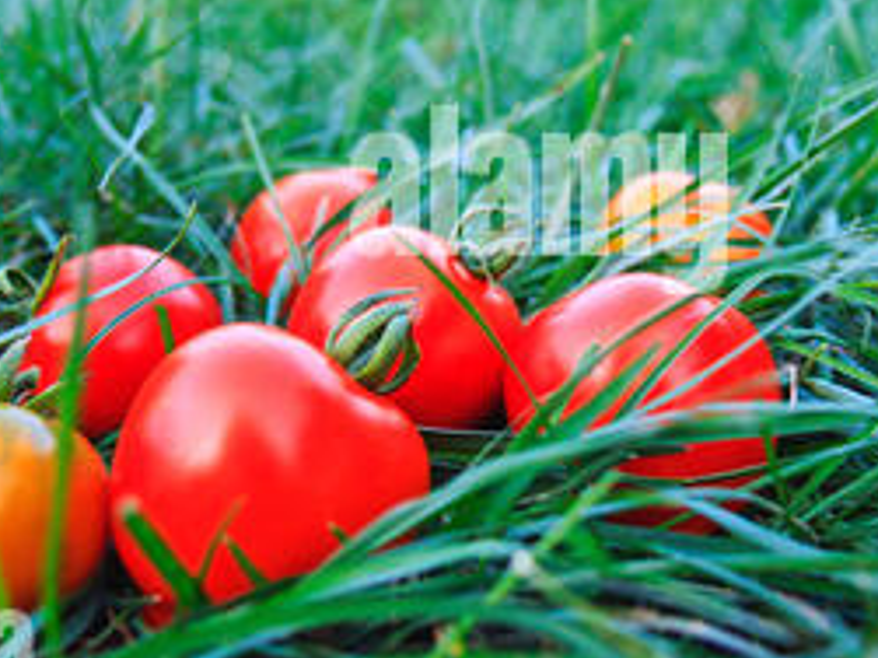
The distance from the camera to the red tomato at pixel (257, 463) comes out to 0.329 m.
From the viewpoint of this photo, the spot at pixel (50, 78) is 0.553 m away.
The real-world distance between the spot at pixel (872, 180) and the red tomato at pixel (257, 463) is approximately 0.256 m.
Going straight from the spot at pixel (330, 425) to the spot at pixel (257, 439) covers 0.015 m.
The spot at pixel (330, 425) appears at a camera distance of 0.336 m.
In the comparison between the spot at pixel (872, 180) and the spot at pixel (257, 439), the closer to the camera is the spot at pixel (257, 439).
